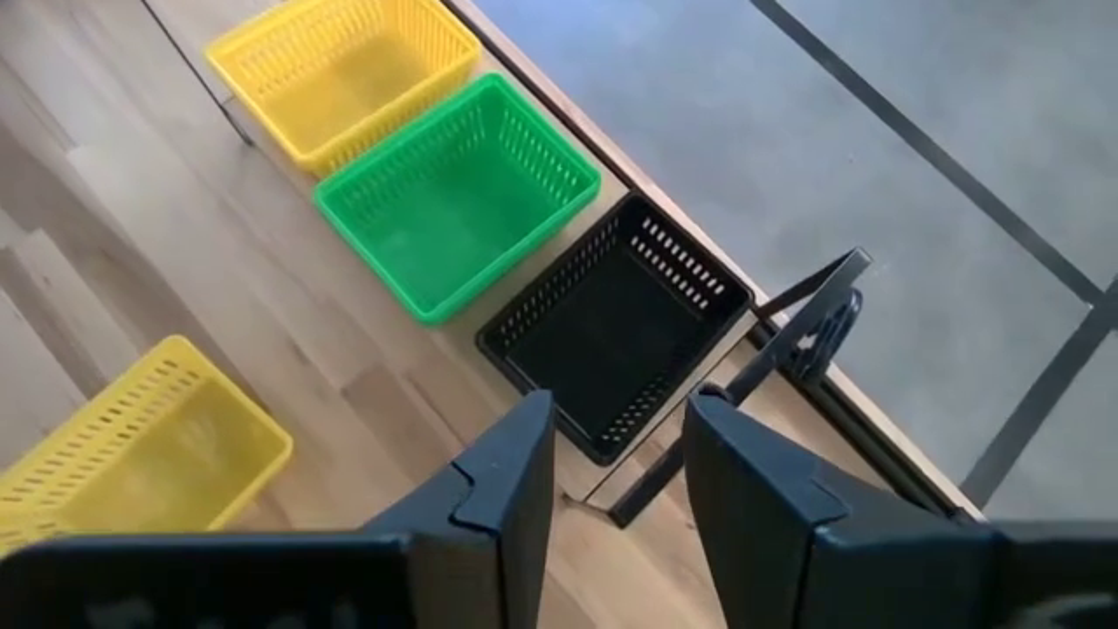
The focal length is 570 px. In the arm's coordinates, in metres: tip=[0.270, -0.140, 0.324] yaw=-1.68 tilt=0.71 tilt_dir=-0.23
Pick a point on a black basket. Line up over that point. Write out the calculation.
Black basket: pixel (610, 332)
Where the gripper would land: (535, 490)
Error right in the image ≈ 0.050 m
Error up in the image ≈ 0.111 m
Image right, in the arm's axes = (cos(yaw), sin(yaw)) = (cos(-1.68), sin(-1.68)) = (-0.109, -0.994)
Image up, in the arm's axes = (-sin(yaw), cos(yaw)) = (0.994, -0.109)
Move = error right × image right + error up × image up = 0.050 × (-0.109, -0.994) + 0.111 × (0.994, -0.109) = (0.105, -0.062) m
Goal = tip + move = (0.270, -0.140) + (0.105, -0.062) = (0.375, -0.202) m
Length of the move = √(0.105² + (-0.062)²) = 0.122 m
Already lined up (within 0.02 m)? 0.122 ≥ 0.02, so no
